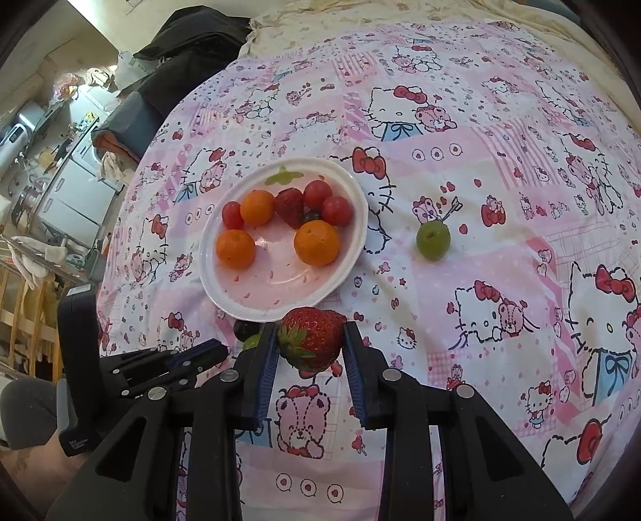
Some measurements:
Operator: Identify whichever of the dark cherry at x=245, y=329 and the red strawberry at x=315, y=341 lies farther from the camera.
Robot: the dark cherry
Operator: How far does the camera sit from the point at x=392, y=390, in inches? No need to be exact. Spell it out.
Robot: three inches
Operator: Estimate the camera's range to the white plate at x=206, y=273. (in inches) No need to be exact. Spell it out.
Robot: ten inches
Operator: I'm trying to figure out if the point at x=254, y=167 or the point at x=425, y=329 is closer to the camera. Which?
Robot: the point at x=425, y=329
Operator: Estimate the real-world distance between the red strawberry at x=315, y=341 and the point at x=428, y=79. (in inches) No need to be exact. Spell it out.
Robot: sixteen inches
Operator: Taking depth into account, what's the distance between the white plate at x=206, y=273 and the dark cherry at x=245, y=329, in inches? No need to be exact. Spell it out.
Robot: three inches
